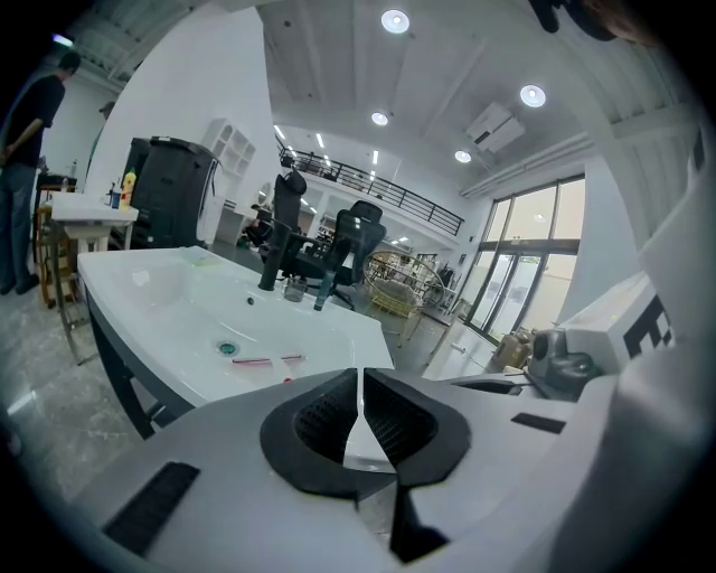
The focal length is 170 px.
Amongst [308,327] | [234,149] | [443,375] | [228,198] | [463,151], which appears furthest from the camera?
[463,151]

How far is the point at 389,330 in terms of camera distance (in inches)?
74.67

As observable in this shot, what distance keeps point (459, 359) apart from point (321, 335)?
6.945ft

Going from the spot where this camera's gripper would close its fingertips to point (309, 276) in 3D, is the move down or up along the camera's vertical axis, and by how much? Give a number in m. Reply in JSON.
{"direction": "up", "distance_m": 0.125}

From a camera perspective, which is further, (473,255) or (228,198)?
(473,255)

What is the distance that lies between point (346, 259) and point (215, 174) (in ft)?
5.056

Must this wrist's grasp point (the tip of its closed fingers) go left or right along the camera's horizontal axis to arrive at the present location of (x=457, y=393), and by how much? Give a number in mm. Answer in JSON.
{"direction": "right", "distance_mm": 36}

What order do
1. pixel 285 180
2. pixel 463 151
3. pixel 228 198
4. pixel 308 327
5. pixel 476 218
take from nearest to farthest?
pixel 308 327
pixel 285 180
pixel 228 198
pixel 463 151
pixel 476 218

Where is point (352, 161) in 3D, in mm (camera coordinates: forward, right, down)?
(5995, -226, -5082)

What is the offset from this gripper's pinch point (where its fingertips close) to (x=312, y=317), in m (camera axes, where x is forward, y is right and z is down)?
(0.295, -0.121, 0.023)

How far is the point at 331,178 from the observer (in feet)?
18.277

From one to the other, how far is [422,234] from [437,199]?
1.556m

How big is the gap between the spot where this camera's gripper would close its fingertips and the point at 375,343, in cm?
30.2

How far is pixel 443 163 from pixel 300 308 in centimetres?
712.4

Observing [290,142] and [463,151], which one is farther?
[290,142]

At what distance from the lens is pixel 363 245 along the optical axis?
164.5 cm

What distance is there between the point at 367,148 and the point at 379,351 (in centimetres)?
738.0

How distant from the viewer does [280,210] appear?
113.1 cm

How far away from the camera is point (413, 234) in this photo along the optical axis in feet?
19.925

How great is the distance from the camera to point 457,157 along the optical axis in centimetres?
413.2

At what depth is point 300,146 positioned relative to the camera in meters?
5.806

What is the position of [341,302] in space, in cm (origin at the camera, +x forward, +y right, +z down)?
(208.7, -20.8, 20.6)

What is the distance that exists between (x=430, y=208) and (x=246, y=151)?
5901 mm

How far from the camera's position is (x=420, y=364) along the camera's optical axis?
138.7 centimetres

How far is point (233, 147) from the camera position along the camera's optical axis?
6.297ft

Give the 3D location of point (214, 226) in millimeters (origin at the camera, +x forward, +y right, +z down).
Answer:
(2024, -2176, -901)

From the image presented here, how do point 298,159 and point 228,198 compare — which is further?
point 298,159
